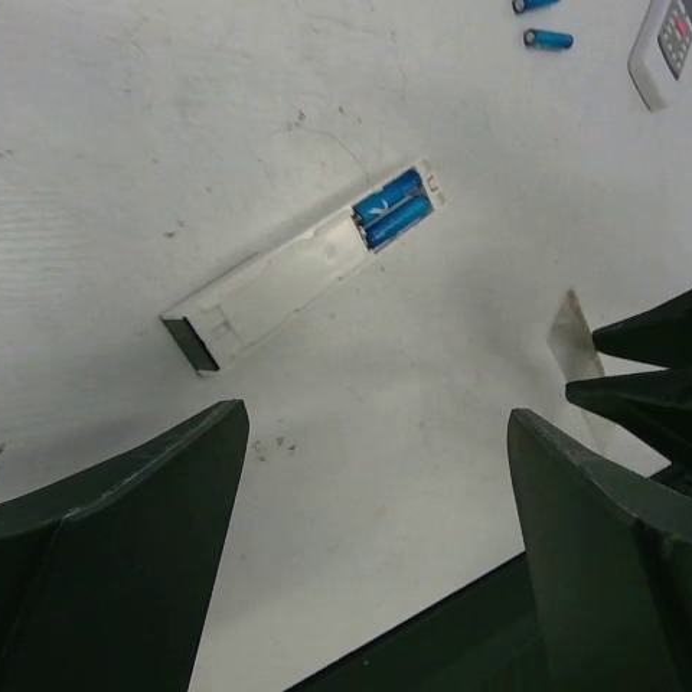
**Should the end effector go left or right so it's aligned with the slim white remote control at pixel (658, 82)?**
right

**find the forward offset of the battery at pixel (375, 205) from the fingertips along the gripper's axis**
13.7 centimetres

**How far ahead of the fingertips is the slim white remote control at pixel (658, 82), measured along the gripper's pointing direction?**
37.2 centimetres

